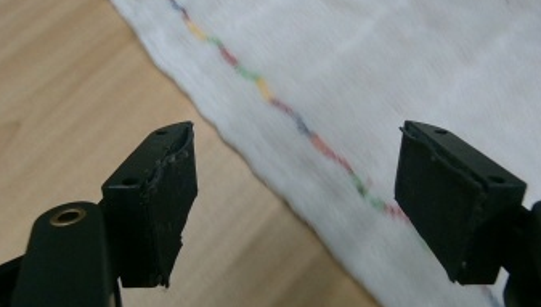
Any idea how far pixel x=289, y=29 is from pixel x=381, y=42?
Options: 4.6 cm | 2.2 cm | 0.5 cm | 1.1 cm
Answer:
4.6 cm
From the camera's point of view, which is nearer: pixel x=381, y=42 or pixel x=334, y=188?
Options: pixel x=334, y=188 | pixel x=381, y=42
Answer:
pixel x=334, y=188
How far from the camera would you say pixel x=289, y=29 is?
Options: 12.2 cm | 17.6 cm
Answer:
17.6 cm
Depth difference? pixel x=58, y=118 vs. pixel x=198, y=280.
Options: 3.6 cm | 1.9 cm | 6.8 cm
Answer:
3.6 cm
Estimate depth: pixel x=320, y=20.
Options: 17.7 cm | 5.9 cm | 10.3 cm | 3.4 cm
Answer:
17.7 cm
